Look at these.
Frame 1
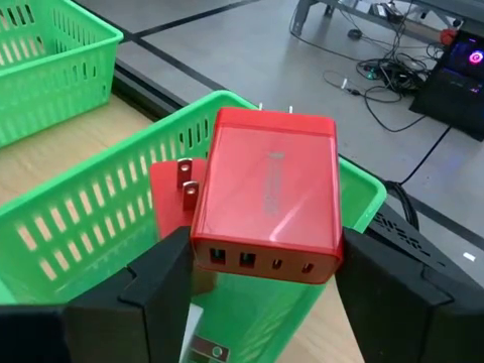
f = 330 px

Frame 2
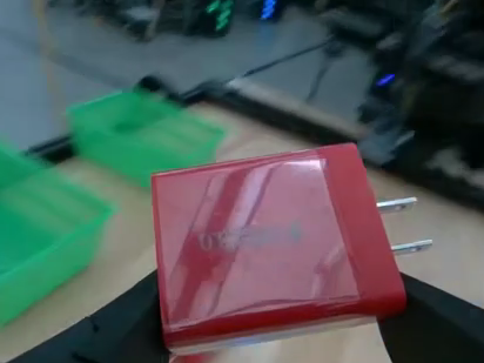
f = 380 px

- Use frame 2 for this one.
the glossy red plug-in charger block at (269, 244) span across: 51 mm
